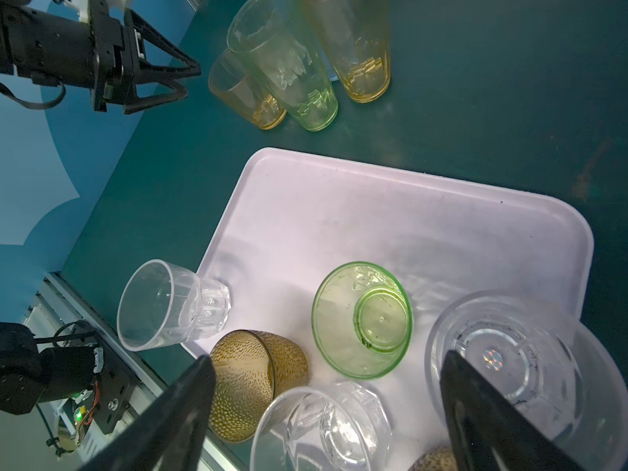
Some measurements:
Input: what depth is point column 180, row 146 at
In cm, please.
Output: 51.2 cm
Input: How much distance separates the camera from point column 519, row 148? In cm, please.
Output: 24.0 cm
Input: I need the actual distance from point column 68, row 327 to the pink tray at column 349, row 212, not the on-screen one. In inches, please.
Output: 21.7 in
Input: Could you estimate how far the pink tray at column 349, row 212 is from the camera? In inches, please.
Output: 11.9 in
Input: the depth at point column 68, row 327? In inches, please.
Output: 19.8 in
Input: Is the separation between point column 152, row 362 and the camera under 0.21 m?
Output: no
